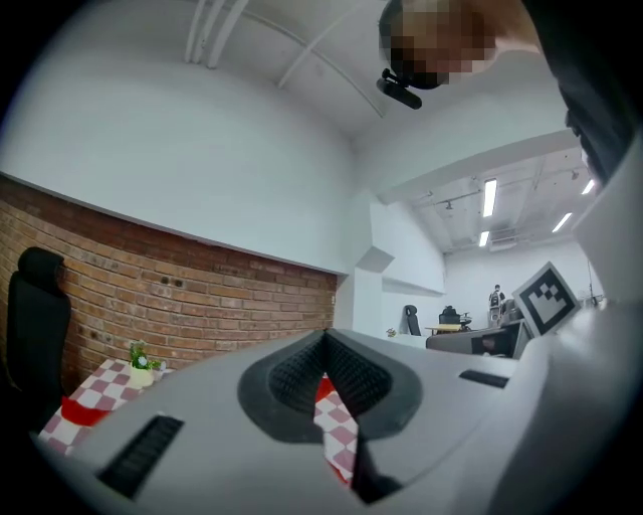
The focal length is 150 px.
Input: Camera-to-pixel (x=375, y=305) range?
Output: 1.26 m.
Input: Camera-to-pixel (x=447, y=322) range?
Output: 2.85 m.
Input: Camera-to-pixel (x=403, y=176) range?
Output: 1.08 m.
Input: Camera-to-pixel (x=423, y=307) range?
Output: 2.82 m.
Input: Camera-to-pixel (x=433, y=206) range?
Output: 2.66 m.
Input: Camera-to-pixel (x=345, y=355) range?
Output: 0.08 m.
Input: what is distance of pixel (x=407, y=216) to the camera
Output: 2.48 m.
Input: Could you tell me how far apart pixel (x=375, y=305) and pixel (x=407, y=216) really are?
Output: 1.98 m.
